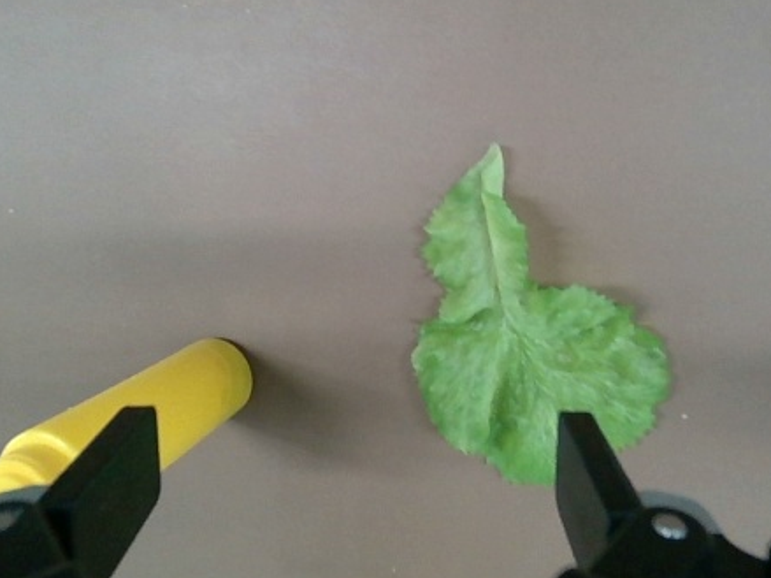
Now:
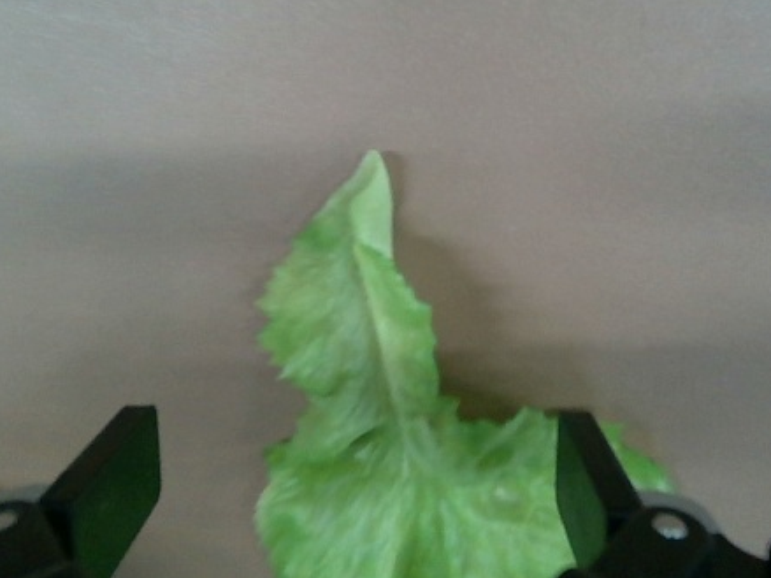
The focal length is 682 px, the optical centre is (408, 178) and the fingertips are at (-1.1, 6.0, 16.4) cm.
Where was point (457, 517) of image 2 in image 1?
[533, 366]
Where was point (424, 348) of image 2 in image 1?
[520, 252]
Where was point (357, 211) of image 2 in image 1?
[484, 176]
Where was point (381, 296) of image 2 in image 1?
[496, 223]
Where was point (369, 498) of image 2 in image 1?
[481, 349]
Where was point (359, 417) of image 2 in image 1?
[477, 300]
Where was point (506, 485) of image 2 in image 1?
[564, 352]
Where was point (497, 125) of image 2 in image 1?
[568, 132]
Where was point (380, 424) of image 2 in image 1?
[490, 305]
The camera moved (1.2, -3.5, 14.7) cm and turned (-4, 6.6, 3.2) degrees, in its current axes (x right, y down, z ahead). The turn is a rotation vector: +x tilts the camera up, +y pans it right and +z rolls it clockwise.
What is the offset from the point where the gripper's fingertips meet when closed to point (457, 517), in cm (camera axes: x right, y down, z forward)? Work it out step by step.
Match in image 1: (533, 366)
Lens distortion: small
With the camera's turn undone = (533, 366) rotated by (4, -6.6, -3.2) degrees = (460, 308)
Disparity in y = 308 - 517 = -209 px
Pixels from centre = 308 - 178 = 130 px
Depth = (focal length × move down - pixels from centre × move ahead) / disparity = (682 × (-3.5) - 130 × 14.7) / (-209) = (-2387 - 1911) / (-209) = -4298 / (-209) = 20.6 cm
Right of the camera = (x - centre x) × depth / focal length = (457 - 408) × 20.6 / 682 = 1.5 cm
Down from the camera = (y - centre y) × depth / focal length = (517 - 178) × 20.6 / 682 = 10.2 cm
Offset = (right, down, depth) - fingertips = (1.5, 10.2, 20.6) - (-1.1, 6.0, 16.4) = (2.6, 4.2, 4.2) cm
Between the fingers? no
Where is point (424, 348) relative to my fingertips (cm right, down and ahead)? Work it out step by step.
Match in image 1: (520, 252)
Lens distortion: small
With the camera's turn undone = (520, 252) rotated by (4, -6.6, -3.2) degrees = (443, 199)
Disparity in y = 199 - 348 = -149 px
Pixels from centre = 199 - 178 = 21 px
Depth = (focal length × move down - pixels from centre × move ahead) / disparity = (682 × (-3.5) - 21 × 14.7) / (-149) = (-2387 - 308.7) / (-149) = -2695.7 / (-149) = 18.1 cm
Right of the camera = (x - centre x) × depth / focal length = (424 - 408) × 18.1 / 682 = 0.4 cm
Down from the camera = (y - centre y) × depth / focal length = (348 - 178) × 18.1 / 682 = 4.5 cm
Offset = (right, down, depth) - fingertips = (0.4, 4.5, 18.1) - (-1.1, 6.0, 16.4) = (1.5, -1.5, 1.7) cm
Between the fingers? no
